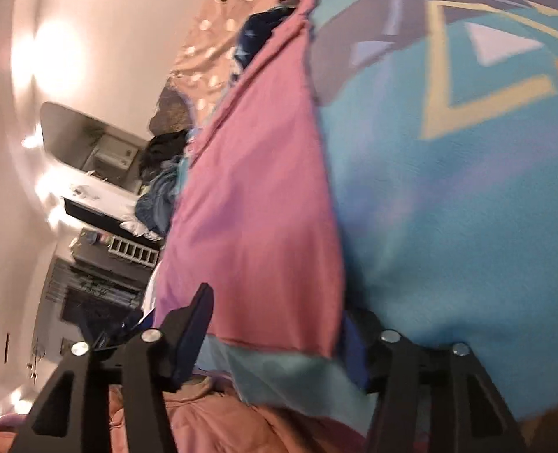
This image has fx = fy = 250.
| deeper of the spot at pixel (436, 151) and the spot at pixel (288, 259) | the spot at pixel (288, 259) |
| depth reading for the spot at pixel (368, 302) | 0.097m |
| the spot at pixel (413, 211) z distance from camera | 0.087m |
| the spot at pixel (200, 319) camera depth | 0.098m |
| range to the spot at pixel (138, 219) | 1.465m |
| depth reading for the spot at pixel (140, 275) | 4.037m |
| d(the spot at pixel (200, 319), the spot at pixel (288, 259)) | 0.057m |
